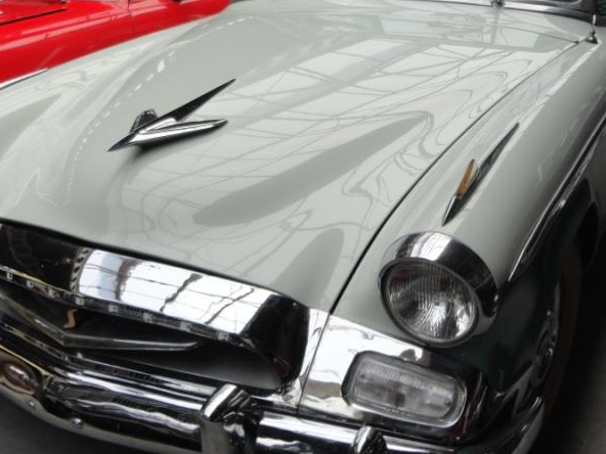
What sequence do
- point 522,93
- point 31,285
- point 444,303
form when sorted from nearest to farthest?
1. point 444,303
2. point 31,285
3. point 522,93

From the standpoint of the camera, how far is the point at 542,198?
1.64m

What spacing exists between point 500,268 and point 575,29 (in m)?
1.39

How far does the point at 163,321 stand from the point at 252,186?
1.25 ft

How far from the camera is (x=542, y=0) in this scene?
2550 mm

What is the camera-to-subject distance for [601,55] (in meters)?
2.36

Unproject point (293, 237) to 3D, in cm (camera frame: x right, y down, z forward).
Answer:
(-2, 2, 162)

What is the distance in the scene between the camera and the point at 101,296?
158 centimetres

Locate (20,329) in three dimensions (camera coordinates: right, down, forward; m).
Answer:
(-0.68, 0.25, 1.80)

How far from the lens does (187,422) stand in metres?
1.55

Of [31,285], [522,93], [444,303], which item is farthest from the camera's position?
[522,93]

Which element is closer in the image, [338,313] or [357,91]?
[338,313]

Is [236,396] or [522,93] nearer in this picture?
[236,396]

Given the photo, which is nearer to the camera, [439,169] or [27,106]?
[439,169]

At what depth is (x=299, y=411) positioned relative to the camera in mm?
1503

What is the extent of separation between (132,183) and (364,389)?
73 centimetres

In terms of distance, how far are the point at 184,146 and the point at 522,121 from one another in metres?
0.84

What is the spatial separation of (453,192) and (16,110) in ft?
4.59

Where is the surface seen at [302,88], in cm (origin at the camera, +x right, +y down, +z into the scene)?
(0, -40, 211)

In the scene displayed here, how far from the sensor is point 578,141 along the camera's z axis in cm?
194

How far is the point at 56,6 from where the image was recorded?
3632 millimetres

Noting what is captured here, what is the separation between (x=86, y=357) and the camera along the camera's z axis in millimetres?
1702

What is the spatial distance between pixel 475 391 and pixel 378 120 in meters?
0.77
